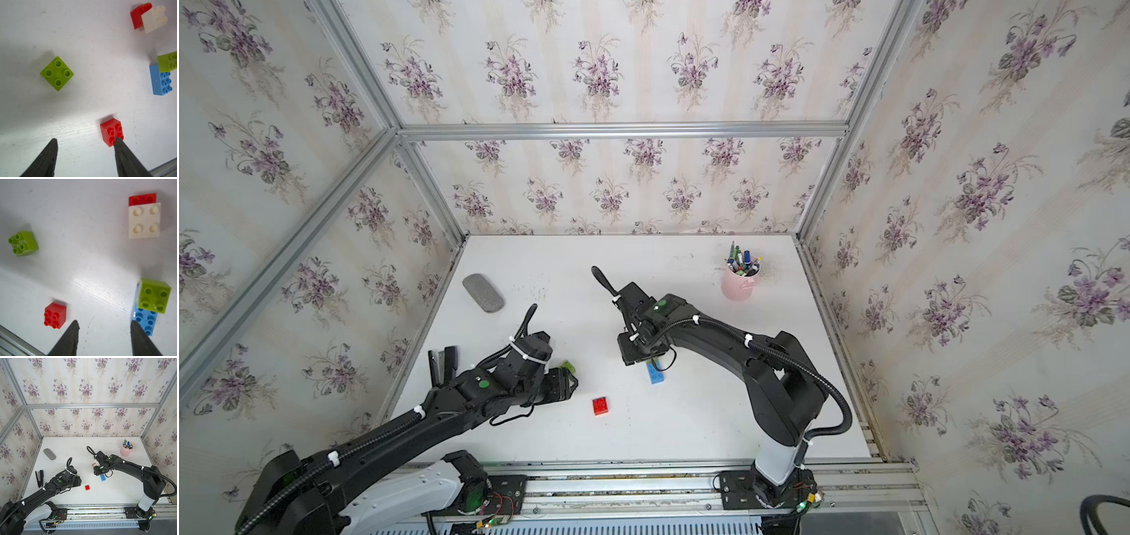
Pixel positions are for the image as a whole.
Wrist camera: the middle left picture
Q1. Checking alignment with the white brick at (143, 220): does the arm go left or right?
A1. Right, as far as I can tell.

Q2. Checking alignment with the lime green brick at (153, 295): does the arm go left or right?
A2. Right, as far as I can tell.

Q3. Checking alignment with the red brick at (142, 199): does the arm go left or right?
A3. Right, as far as I can tell.

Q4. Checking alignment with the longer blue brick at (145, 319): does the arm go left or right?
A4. Right, as far as I can tell.

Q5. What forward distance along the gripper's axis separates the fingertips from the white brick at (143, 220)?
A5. About 2.2 inches along the axis.

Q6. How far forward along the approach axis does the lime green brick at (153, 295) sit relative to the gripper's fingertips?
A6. Close to 1.3 inches.

